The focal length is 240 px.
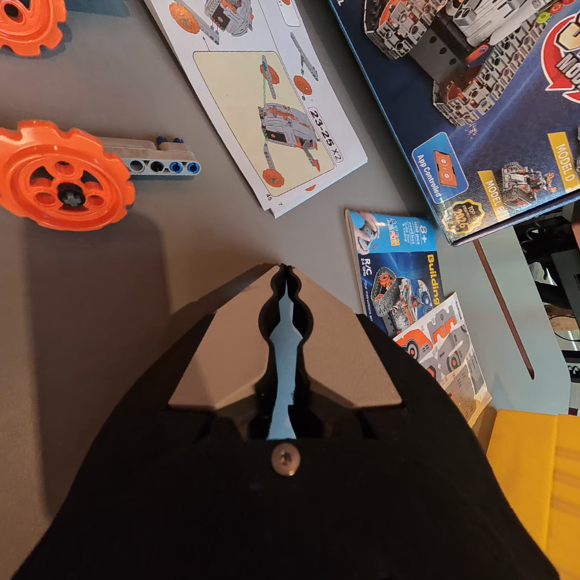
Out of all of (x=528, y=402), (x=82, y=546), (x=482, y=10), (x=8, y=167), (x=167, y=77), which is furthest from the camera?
(x=528, y=402)

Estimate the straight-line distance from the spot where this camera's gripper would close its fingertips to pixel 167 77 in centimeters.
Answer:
12.3

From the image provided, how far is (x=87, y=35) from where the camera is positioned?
0.115 m

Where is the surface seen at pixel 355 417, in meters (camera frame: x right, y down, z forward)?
(0.017, 0.033, 0.062)

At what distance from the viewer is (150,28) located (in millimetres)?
132

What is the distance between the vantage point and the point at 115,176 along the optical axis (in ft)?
0.301

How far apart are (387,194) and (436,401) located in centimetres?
21.2

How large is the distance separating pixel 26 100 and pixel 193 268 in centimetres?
9.2

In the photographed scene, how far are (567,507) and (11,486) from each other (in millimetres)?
348

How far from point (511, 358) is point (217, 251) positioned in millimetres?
417

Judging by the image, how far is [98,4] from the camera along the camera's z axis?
0.119 metres

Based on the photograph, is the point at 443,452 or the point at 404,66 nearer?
the point at 443,452

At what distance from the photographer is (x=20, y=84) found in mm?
99

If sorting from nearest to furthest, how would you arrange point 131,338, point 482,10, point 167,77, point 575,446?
point 131,338 → point 167,77 → point 482,10 → point 575,446

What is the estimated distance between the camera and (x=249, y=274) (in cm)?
14.2

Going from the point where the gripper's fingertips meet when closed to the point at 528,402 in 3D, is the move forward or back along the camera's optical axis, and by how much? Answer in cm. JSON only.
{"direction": "forward", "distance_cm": 18.9}

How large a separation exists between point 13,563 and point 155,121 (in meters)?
0.184

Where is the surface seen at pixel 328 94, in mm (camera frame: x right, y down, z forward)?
(32, -162, 202)

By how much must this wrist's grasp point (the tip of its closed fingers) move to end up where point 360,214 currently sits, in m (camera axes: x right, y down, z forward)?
(0.058, -0.048, 0.042)

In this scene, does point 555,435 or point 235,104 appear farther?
point 555,435

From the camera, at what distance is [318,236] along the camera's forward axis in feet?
0.578

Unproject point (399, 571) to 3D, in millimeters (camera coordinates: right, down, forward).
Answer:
(17, 43, 37)

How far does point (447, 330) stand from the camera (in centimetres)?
24.8

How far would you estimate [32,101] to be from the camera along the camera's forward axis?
100 millimetres

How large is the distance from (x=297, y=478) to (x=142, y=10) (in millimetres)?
219

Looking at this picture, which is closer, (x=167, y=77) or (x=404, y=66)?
(x=167, y=77)

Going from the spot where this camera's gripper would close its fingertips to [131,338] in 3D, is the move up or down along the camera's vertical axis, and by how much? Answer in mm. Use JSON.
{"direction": "down", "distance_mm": 35}
